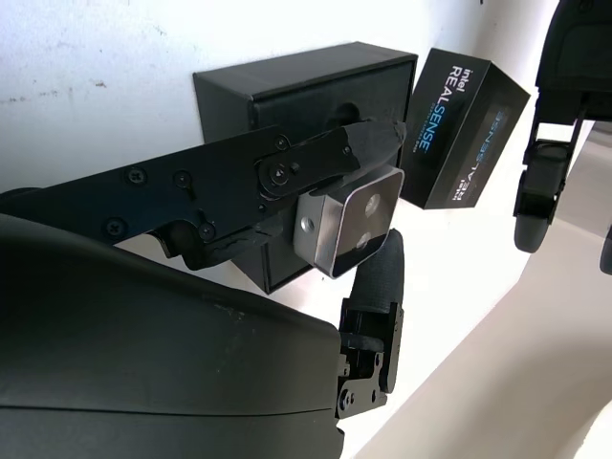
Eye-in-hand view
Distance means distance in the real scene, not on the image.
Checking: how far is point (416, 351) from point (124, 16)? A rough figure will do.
Going straight from point (416, 351) to point (124, 16) covers 53 cm.

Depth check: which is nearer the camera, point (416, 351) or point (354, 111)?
Measured from the camera, the closer of point (416, 351) and point (354, 111) is point (354, 111).

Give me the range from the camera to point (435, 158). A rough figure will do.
Relative to the camera, point (435, 158) sits at a depth of 23 cm.

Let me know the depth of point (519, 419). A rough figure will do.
Relative to the camera, point (519, 419) sits at a depth of 75 cm.

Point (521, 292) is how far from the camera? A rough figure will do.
The depth of point (521, 292) is 83 cm.

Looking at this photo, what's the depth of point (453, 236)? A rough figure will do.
From the viewpoint of this photo, point (453, 236) is 42 cm away.

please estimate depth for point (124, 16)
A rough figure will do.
The depth of point (124, 16) is 12 cm.

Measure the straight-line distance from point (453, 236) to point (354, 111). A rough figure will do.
A string stretched from point (453, 236) to point (354, 111) would measure 31 cm.

